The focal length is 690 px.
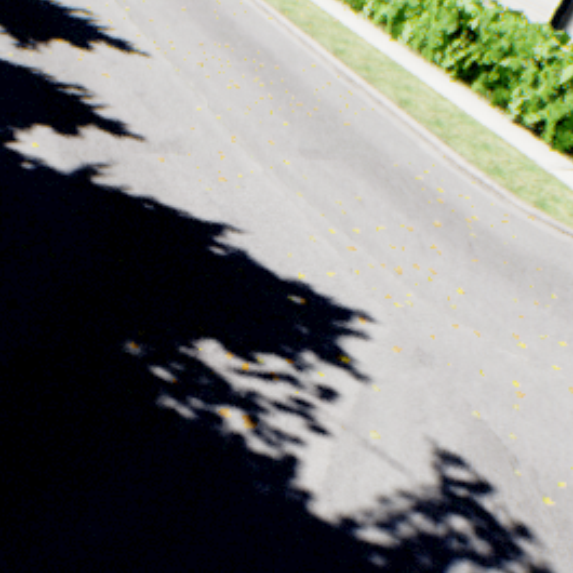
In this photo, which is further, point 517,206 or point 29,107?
point 517,206

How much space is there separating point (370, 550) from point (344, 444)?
1.13 metres

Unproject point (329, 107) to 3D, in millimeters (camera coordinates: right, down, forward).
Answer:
(757, -3425, 14111)

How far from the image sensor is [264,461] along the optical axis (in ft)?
19.6

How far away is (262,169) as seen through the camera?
1084 cm

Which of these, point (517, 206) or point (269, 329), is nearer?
point (269, 329)

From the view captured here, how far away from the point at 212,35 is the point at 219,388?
11.2m

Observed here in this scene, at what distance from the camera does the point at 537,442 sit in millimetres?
7478

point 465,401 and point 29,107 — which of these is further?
point 29,107

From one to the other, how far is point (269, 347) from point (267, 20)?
12863mm

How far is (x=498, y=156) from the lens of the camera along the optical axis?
14270mm

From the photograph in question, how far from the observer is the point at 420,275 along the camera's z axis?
9.61 meters

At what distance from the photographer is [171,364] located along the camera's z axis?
21.7 feet

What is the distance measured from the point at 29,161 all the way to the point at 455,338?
5872 mm

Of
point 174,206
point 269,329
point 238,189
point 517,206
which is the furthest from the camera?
point 517,206

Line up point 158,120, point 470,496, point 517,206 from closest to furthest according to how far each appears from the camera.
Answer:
1. point 470,496
2. point 158,120
3. point 517,206

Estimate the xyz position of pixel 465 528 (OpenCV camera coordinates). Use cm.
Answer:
(155, 215, 614)

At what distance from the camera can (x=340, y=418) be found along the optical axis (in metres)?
6.77

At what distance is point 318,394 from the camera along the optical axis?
696 centimetres

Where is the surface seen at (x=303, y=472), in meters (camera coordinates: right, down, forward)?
(0.13, 1.66, 6.04)

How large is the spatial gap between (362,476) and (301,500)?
2.37 feet

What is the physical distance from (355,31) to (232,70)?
6.20 meters

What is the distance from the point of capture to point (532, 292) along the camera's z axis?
10202 mm
